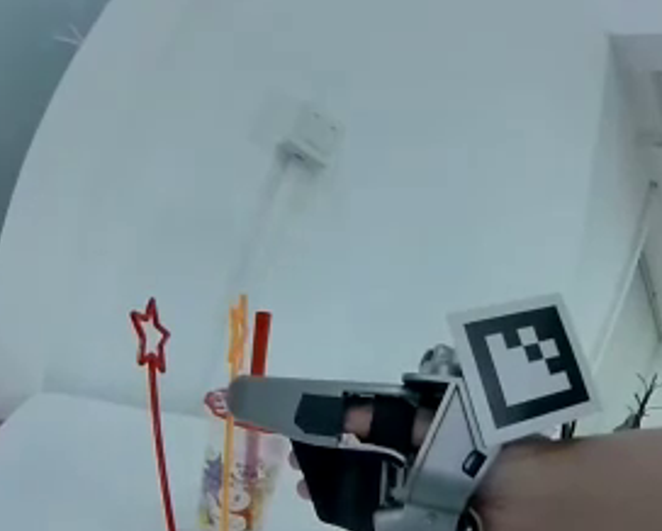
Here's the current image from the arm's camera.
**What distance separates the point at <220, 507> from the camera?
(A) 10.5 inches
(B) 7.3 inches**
A

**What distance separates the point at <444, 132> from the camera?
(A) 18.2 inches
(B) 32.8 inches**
B

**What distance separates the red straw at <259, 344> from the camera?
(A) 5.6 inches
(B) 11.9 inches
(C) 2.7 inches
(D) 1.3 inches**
B

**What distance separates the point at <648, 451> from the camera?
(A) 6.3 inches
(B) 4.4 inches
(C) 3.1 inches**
B

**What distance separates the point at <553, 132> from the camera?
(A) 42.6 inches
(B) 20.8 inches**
A

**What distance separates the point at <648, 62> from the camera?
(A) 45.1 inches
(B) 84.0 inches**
A

